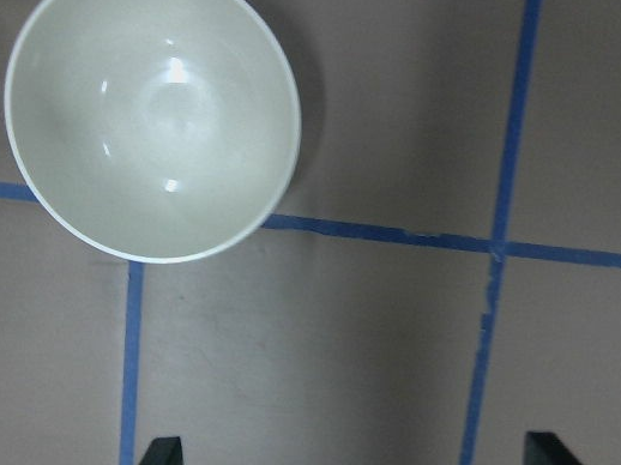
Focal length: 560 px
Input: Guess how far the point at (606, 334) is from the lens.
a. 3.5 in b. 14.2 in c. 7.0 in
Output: b.
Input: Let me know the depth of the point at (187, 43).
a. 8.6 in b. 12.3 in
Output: b.
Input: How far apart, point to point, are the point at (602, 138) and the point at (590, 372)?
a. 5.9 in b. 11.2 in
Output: a.
